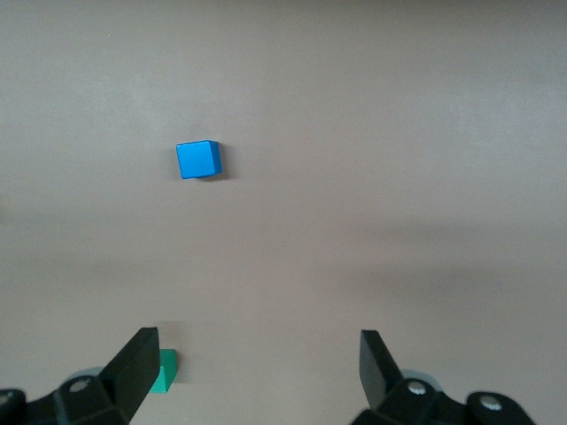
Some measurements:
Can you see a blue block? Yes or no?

Yes

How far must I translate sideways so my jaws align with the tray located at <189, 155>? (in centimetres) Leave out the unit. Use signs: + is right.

No tray in this image

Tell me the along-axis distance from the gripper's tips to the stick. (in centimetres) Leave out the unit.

Stick not found

